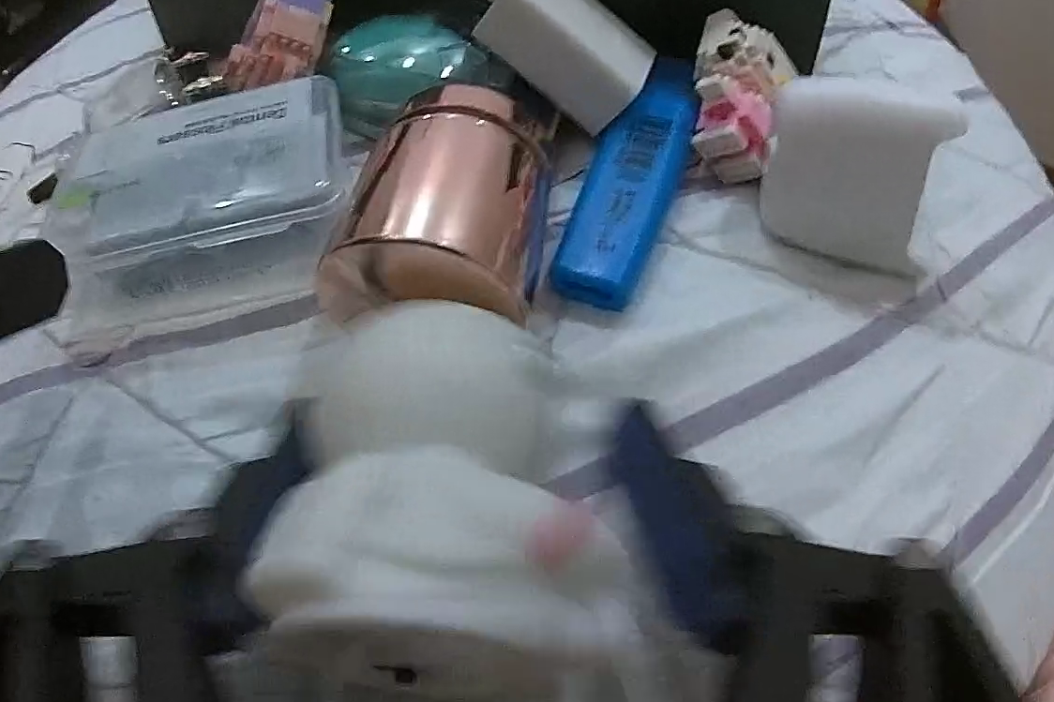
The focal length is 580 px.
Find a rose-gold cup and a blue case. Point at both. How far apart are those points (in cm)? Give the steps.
Rose-gold cup: pixel (442, 216), depth ≈ 11.3 cm
Blue case: pixel (629, 198), depth ≈ 14.4 cm
Gap across the image ≈ 4.7 cm
Depth gap = 14.4 − 11.3 = 3.1 cm
Straight-line distance = √(gap across the image² + depth gap²) = √(4.7² + 3.1²) = 5.6 cm
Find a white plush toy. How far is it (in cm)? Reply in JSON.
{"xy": [442, 526], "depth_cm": 6.7}
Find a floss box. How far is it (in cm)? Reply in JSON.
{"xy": [207, 188], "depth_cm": 13.4}
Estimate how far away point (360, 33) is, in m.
0.184
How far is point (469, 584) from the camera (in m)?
0.062
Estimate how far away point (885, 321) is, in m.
0.124
